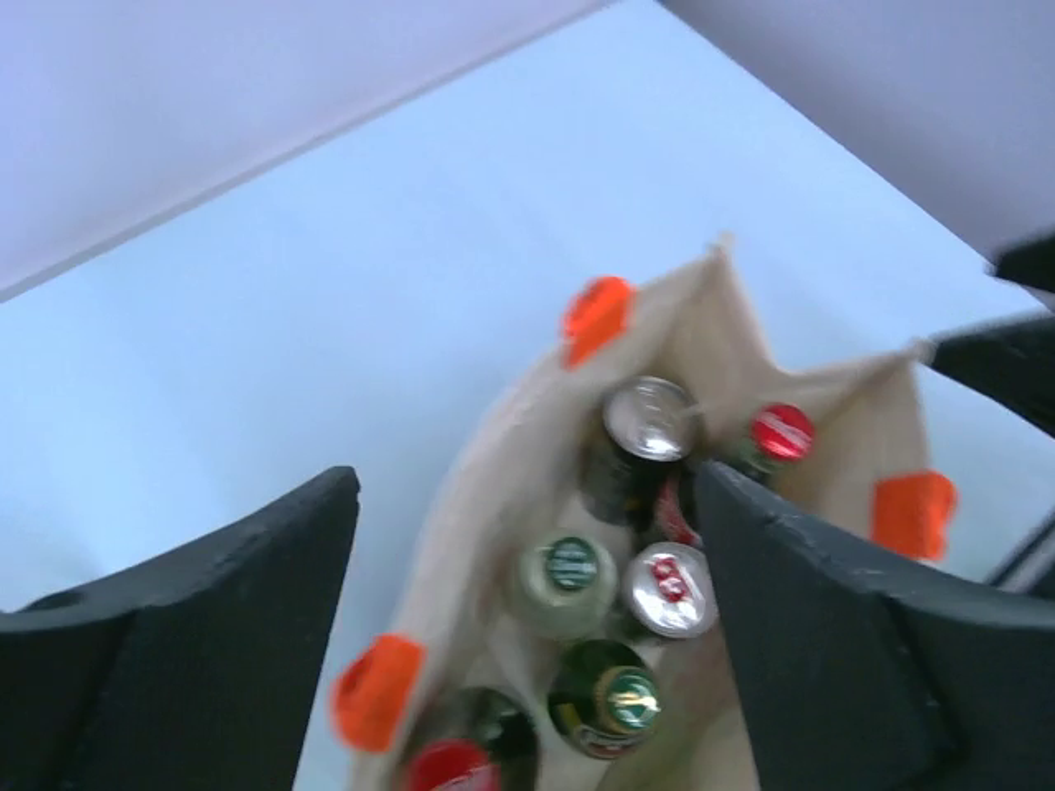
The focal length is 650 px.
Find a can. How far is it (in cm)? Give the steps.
Location: (647, 432)
Endpoints: (596, 431), (671, 469)
Span in pixels = √((671 - 596)² + (469 - 431)²) = 84 px
Actual span ≈ 5.2 cm
Distance = focal length · actual span / span in pixels = 650 · 5.2 / 84 = 40.2 cm
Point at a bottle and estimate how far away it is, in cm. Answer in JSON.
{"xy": [602, 701], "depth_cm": 29.8}
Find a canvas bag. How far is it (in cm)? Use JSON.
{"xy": [689, 333], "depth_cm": 35.7}
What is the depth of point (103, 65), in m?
0.52
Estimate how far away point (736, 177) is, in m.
0.66
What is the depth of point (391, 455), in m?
0.53
